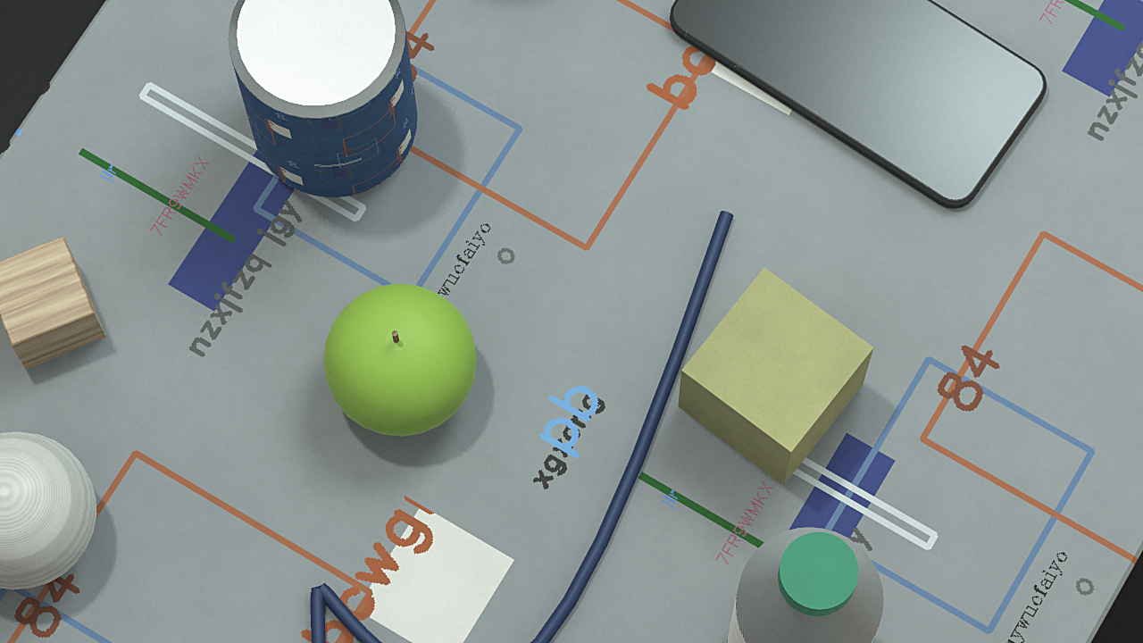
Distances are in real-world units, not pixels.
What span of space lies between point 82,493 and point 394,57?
0.224 meters

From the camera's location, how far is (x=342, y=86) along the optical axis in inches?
54.36

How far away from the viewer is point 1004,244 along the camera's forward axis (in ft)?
4.839

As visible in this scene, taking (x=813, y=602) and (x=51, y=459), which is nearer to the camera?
(x=813, y=602)

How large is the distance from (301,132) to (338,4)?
0.184 ft

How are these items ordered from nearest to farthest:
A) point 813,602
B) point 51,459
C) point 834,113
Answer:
point 813,602
point 51,459
point 834,113

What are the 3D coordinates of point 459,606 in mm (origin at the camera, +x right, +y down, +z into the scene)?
(-48, 122, 1429)

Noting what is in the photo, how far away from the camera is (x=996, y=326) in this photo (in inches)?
57.64

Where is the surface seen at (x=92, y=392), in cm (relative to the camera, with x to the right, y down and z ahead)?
(-20.9, 3.1, 145.8)

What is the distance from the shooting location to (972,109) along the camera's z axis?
148.5 cm

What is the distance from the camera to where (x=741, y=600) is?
130.8cm

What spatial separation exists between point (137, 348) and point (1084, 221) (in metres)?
0.422

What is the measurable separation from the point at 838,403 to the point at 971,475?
7.2cm

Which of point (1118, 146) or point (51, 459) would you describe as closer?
point (51, 459)

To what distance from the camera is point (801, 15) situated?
149.8 cm

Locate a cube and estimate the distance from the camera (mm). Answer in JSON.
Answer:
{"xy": [45, 304], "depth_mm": 1430}

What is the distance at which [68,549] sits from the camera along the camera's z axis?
1.391m

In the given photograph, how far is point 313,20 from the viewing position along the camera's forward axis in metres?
1.389

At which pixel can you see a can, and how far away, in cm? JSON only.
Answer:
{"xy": [326, 90], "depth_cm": 138.0}
